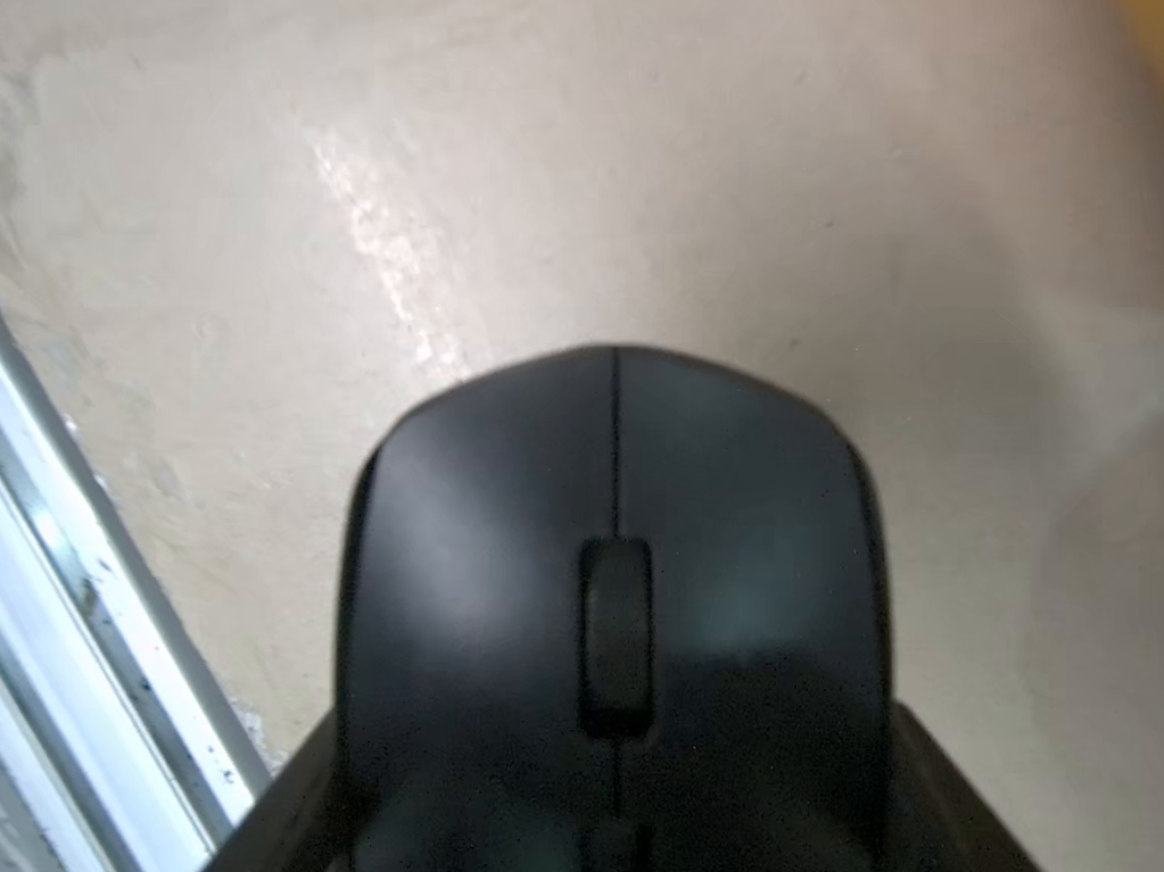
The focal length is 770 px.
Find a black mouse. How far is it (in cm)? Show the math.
Position in the image: (701, 483)
Opposite edges: (337, 682), (889, 682)
Size in pixels = 889 - 337 = 552 px
Physical size ~ 5.5 cm
Depth = focal length * physical size / size in pixels = 770 * 5.5 / 552 = 7.7 cm
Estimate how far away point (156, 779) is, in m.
0.19
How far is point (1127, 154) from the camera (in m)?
0.15
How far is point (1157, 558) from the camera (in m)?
0.15
